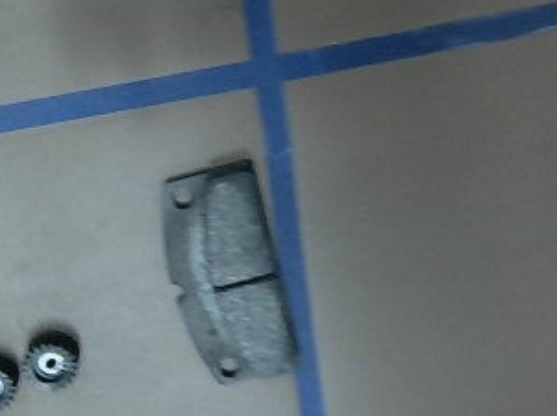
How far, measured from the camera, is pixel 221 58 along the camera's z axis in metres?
0.306

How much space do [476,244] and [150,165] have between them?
0.131 m

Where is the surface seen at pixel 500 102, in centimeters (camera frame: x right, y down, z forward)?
(8.2, -3.9, 32.6)

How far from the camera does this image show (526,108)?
0.328 meters

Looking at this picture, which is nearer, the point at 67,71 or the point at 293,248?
the point at 67,71

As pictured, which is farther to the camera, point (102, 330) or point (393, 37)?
point (102, 330)

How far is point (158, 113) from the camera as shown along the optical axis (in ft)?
1.018

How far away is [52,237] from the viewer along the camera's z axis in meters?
0.321

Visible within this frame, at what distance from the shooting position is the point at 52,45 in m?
0.297

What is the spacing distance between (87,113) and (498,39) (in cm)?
15.2

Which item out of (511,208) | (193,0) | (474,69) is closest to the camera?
(193,0)

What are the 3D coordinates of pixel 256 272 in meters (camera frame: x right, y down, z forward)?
(-0.009, 0.024, 0.325)

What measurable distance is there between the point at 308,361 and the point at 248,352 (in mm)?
29

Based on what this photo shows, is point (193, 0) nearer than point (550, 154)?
Yes

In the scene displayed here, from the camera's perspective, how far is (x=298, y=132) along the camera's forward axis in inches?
12.59

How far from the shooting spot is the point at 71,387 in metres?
0.345

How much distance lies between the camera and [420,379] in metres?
0.364

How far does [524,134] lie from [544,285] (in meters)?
0.065

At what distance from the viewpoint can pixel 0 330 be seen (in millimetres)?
332

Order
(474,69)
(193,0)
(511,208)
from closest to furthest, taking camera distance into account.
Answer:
(193,0) < (474,69) < (511,208)

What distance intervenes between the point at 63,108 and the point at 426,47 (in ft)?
0.437

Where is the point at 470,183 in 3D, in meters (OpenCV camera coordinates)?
(0.073, -0.009, 0.336)

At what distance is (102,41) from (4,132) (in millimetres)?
49
